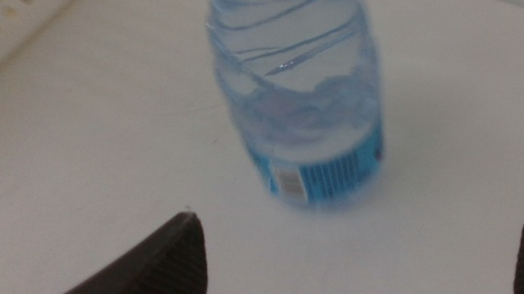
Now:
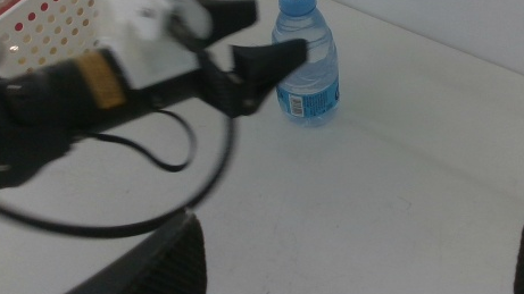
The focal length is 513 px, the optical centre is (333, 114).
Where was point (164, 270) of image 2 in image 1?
on the gripper
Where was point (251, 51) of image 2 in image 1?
moved
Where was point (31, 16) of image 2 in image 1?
out of view
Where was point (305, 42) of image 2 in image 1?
moved
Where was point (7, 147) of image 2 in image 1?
moved
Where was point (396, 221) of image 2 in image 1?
out of view
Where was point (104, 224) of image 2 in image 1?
out of view
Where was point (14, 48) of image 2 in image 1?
out of view
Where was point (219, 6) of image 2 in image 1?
moved
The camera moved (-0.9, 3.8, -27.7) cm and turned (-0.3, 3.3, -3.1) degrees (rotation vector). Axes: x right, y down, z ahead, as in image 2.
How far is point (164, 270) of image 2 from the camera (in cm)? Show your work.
Match in image 1: it moves with the camera, so can't triangulate
Depth by eye ~ 9.4 cm
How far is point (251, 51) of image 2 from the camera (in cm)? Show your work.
Match in image 1: it moved, so can't triangulate
Depth by eye ~ 37.8 cm
